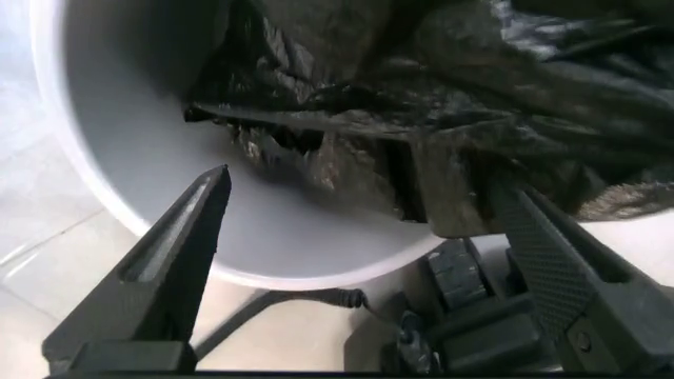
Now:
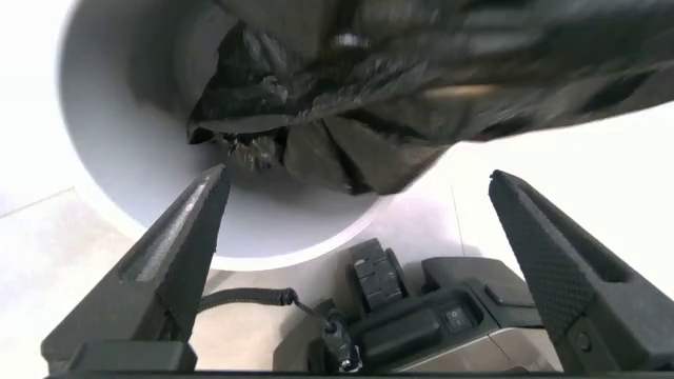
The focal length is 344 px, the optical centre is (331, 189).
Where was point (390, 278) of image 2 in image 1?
[471, 273]
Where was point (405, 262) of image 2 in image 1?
[489, 256]
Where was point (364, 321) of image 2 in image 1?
[443, 324]
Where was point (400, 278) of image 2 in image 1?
[483, 273]
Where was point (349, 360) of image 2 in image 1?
[429, 371]
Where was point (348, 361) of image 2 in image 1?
[427, 372]
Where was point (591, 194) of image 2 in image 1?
out of view
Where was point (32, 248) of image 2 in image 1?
[112, 251]
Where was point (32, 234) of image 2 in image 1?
[110, 238]
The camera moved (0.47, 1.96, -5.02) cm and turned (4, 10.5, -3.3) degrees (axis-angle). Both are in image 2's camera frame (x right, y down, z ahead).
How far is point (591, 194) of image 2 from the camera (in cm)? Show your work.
Match in image 1: out of view, so can't triangulate
Depth by eye ~ 67.8 cm
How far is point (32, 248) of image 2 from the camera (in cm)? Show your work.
Match in image 1: (112, 251)
Lens distortion: small
Without the rotation = (112, 251) rotated by (-4, -10.5, 3.3) degrees = (1, 271)
Disparity in x = 1 - 32 = -31 px
Pixels from centre = 1 - 331 = -330 px
Depth = (focal length * move right - pixels from centre * move ahead) / disparity = (344 * 0.47 - (-330) * (-5.02)) / (-31) = (161.68 - 1656.6) / (-31) = -1494.92 / (-31) = 48.2 cm
